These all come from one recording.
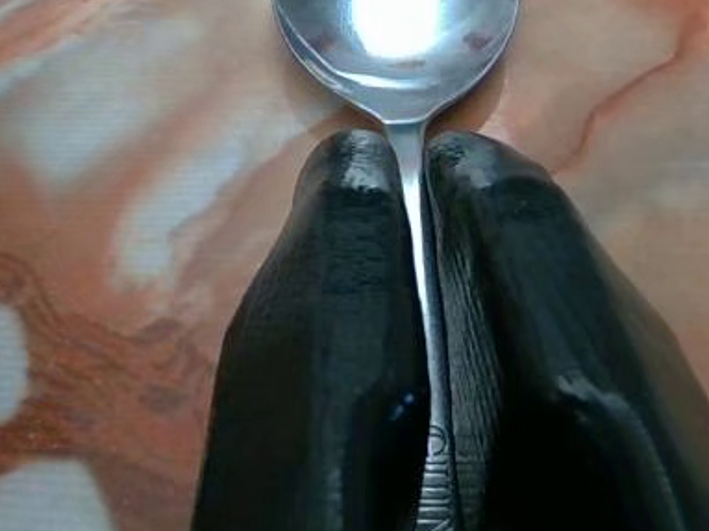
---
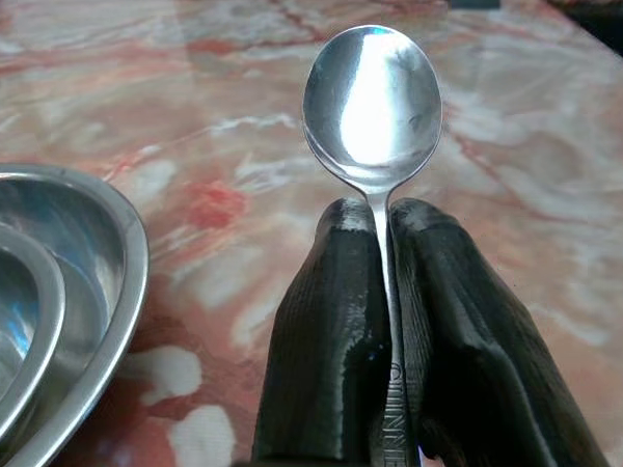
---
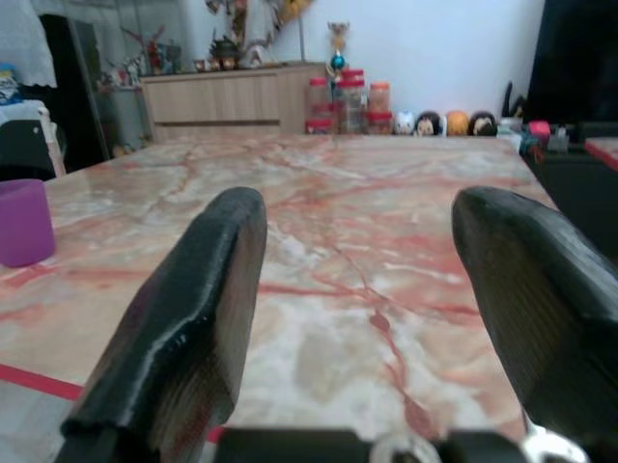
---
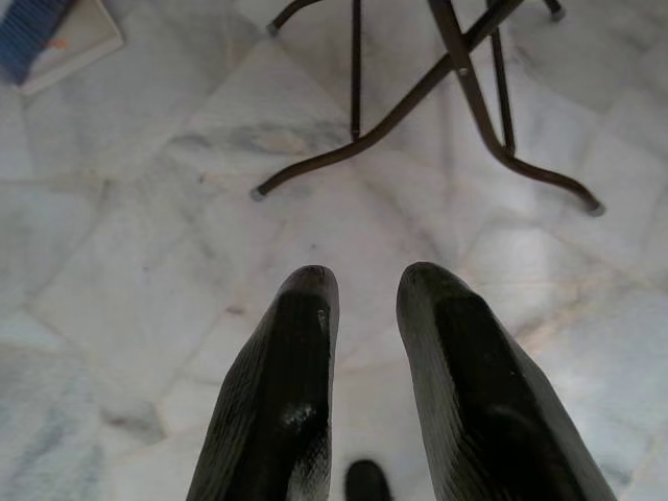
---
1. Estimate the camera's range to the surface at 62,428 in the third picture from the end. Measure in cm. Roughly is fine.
10 cm.
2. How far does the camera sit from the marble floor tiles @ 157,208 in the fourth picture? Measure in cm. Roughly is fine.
87 cm.
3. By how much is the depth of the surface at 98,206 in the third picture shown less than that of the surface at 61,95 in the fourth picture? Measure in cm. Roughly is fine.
37 cm.
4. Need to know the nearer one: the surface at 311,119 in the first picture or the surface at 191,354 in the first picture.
The surface at 191,354 in the first picture.
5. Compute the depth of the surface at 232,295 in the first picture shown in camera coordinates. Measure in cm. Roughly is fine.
10 cm.
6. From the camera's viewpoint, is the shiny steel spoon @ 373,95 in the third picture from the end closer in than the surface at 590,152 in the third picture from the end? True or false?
True.
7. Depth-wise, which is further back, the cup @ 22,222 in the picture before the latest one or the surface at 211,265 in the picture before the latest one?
The cup @ 22,222 in the picture before the latest one.
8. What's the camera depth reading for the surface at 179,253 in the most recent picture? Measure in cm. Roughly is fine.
84 cm.
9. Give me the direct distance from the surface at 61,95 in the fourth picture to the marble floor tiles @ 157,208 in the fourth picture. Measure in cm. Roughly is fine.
40 cm.
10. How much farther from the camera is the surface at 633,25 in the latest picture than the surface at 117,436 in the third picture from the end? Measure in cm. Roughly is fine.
77 cm.
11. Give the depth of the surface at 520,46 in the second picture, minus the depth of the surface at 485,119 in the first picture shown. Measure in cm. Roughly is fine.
31 cm.
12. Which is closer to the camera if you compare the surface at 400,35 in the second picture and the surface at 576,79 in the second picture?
The surface at 400,35 in the second picture.
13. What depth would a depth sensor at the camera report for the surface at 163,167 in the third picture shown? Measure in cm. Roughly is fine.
82 cm.
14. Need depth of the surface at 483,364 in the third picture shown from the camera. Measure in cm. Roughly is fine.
26 cm.
